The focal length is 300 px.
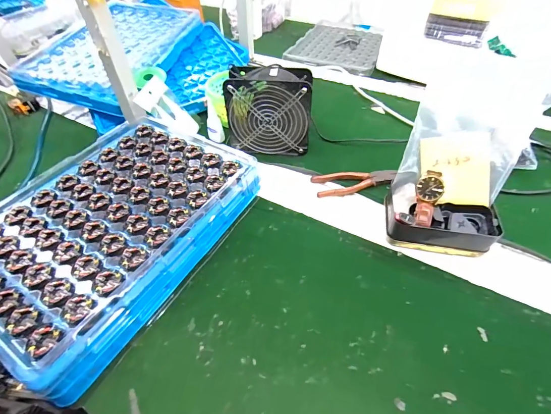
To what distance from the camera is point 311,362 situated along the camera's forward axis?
0.349 meters

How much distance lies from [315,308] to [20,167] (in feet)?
2.040

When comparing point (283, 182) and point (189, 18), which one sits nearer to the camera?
point (283, 182)

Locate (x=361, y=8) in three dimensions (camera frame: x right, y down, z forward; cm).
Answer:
(46.7, -108.1, 164.2)

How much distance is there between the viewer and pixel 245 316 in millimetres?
384

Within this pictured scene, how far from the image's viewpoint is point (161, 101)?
0.580 metres

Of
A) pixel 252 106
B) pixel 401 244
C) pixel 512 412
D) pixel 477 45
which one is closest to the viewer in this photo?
pixel 512 412

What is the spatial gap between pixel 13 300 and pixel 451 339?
507 millimetres

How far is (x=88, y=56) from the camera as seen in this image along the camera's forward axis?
662 millimetres

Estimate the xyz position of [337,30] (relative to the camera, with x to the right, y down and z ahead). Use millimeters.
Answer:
(207, -591, 1006)

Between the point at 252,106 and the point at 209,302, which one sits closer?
the point at 209,302

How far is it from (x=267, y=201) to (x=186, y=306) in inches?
8.21

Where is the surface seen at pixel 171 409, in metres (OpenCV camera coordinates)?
(-0.111, 0.217, 0.322)

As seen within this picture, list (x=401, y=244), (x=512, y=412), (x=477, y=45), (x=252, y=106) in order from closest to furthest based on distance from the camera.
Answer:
(x=512, y=412) < (x=401, y=244) < (x=252, y=106) < (x=477, y=45)

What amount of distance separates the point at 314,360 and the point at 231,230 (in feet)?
0.708

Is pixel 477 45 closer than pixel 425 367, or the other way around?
pixel 425 367

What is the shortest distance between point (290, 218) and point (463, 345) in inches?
10.91

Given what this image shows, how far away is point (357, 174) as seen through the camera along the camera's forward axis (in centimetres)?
52.7

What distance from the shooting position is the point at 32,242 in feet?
1.265

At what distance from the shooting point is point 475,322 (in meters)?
0.373

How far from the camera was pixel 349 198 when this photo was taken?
1.685ft

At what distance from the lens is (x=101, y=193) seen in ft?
1.441

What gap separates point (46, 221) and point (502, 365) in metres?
0.592
